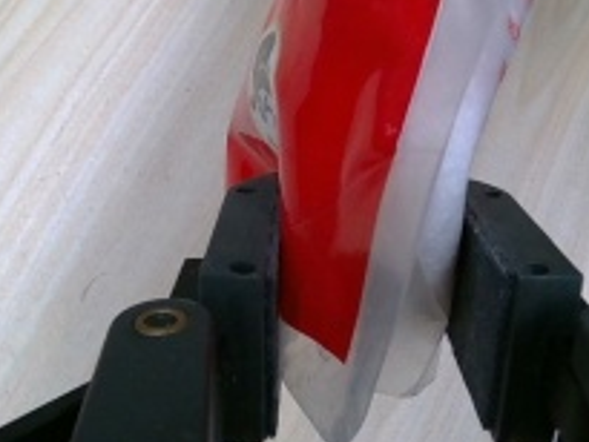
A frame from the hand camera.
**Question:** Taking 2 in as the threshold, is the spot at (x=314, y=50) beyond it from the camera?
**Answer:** yes

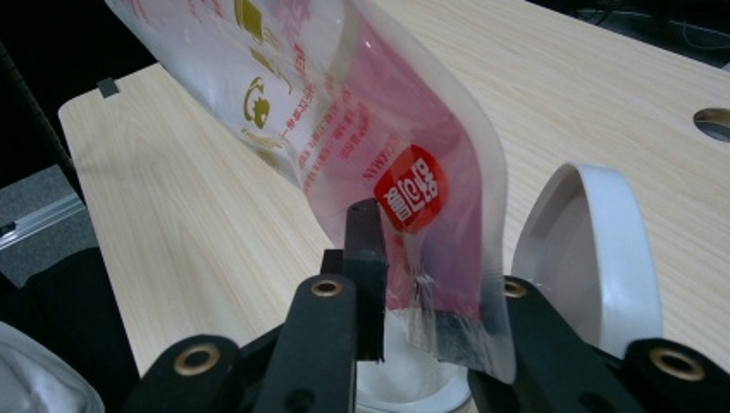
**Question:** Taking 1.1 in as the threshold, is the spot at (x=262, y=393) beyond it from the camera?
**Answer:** yes

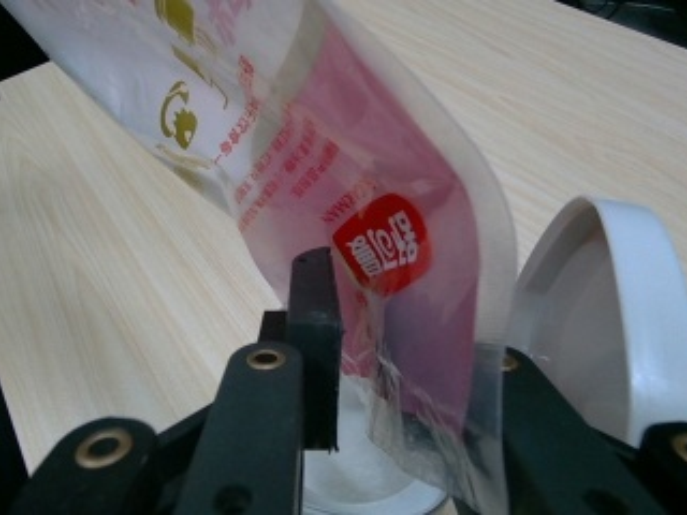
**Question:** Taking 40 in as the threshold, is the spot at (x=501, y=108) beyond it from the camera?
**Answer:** no

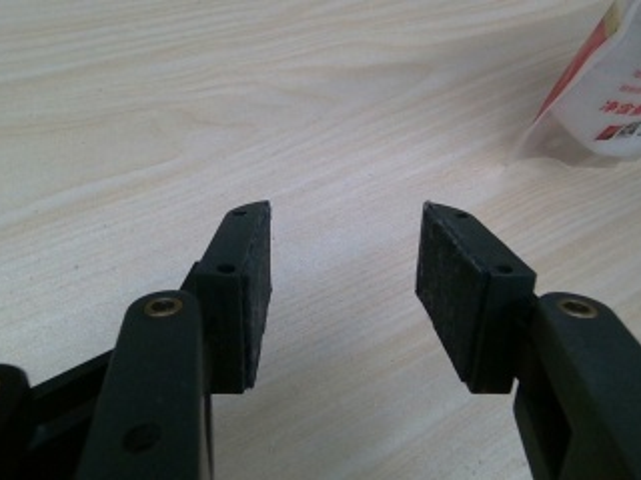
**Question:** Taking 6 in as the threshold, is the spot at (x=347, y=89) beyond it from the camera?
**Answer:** yes

